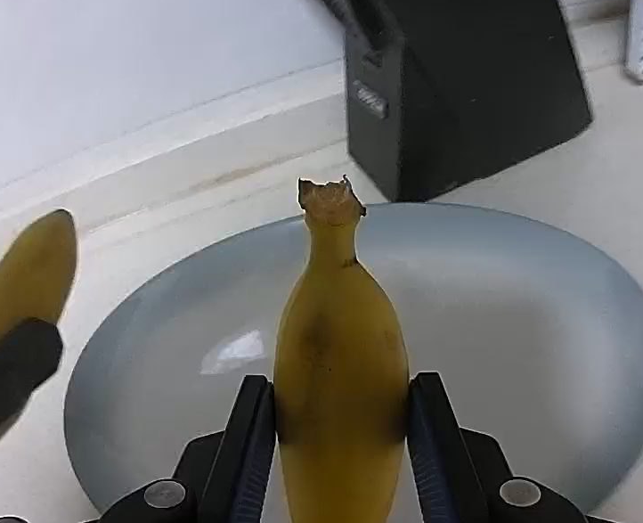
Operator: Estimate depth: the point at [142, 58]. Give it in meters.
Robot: 0.361 m, roughly.
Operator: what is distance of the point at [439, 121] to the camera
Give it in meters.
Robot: Around 0.322 m.
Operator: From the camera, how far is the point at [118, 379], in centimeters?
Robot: 29.6 cm.
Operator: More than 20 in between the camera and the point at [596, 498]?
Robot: No.
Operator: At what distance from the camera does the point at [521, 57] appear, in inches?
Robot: I'd estimate 12.2 in.
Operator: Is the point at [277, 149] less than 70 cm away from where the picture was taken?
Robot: Yes.
